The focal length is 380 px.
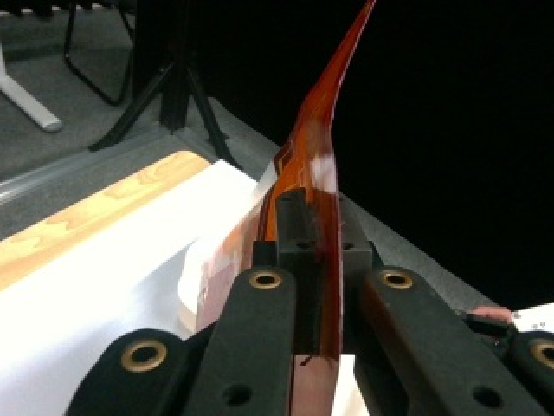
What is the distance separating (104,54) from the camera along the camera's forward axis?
6.150 feet

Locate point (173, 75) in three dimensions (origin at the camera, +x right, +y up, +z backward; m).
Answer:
(-0.397, 0.510, -1.442)

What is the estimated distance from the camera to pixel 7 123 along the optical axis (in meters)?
1.354

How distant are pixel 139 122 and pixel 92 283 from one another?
1.341 meters

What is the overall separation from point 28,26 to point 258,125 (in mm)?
1292

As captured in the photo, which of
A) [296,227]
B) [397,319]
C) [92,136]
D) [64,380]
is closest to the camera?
[397,319]

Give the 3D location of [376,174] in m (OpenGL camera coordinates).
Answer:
(0.366, 0.124, -1.387)

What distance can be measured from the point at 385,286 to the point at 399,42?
1239 mm

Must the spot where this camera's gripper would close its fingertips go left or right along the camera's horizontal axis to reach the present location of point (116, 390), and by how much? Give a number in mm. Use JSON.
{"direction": "left", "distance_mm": 30}

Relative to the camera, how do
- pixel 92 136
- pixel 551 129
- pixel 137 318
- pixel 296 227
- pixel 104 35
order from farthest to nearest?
pixel 104 35 → pixel 92 136 → pixel 551 129 → pixel 137 318 → pixel 296 227

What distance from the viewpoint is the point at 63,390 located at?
31.5 cm

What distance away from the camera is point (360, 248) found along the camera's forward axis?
0.082 m

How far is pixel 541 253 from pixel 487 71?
0.591m

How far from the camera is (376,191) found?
1.419m

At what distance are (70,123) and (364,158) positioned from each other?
1141 mm

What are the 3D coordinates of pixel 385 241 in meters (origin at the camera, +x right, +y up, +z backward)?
(0.417, -0.130, -1.452)

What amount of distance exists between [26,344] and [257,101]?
1361 millimetres

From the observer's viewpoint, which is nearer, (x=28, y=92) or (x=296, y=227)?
(x=296, y=227)

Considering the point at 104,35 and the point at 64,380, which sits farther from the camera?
the point at 104,35

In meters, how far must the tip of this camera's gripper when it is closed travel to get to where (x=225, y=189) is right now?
0.443

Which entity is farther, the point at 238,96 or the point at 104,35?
the point at 104,35

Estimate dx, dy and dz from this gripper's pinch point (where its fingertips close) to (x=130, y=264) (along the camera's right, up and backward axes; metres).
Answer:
(-0.172, -0.055, -0.304)

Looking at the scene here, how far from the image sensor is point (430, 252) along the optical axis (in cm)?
139.7

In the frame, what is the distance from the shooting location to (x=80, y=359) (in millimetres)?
336

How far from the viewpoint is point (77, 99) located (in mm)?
1565

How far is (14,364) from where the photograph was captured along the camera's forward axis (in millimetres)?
317

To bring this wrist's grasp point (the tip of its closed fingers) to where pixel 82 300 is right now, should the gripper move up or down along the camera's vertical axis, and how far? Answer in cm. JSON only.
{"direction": "down", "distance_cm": 8.5}
